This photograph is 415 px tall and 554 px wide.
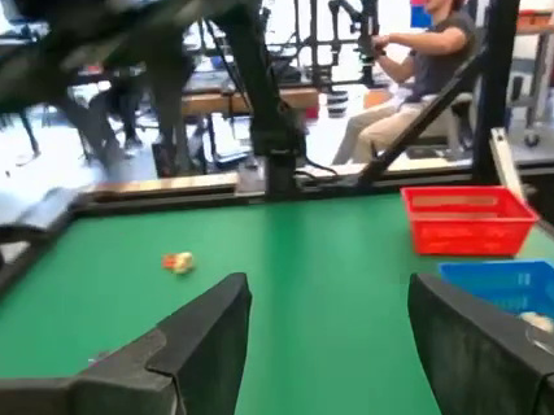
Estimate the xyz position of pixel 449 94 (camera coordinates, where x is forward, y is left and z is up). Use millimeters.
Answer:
(676, -280, 184)

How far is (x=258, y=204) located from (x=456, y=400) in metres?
0.658

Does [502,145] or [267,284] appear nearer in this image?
[267,284]

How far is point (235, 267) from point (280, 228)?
0.122 m

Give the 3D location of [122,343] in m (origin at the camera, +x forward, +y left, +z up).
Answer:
(0.423, 0.155, -0.137)

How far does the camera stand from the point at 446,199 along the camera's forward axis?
1.949 ft

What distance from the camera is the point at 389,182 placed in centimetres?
74.8

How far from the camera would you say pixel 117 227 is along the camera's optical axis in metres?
0.681

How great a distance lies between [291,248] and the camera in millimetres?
581

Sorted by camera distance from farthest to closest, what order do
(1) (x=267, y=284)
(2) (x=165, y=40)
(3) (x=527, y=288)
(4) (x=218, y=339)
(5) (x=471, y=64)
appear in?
(5) (x=471, y=64) → (1) (x=267, y=284) → (3) (x=527, y=288) → (2) (x=165, y=40) → (4) (x=218, y=339)

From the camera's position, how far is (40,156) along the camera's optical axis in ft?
11.727

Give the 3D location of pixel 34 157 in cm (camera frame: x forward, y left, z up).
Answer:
(352.2, 200.0, 41.1)

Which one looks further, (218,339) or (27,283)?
(27,283)

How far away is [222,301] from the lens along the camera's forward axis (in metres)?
0.087

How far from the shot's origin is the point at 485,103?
2.226ft

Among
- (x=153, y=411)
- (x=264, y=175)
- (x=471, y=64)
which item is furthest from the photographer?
(x=264, y=175)

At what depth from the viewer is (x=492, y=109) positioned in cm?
68.2

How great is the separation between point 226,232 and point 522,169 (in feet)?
1.825

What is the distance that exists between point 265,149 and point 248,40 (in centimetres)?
19.3

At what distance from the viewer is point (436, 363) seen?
0.286 feet

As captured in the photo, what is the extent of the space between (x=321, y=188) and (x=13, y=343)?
1.623ft

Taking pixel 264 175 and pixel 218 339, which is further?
pixel 264 175

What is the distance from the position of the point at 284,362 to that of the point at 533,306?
0.251 m
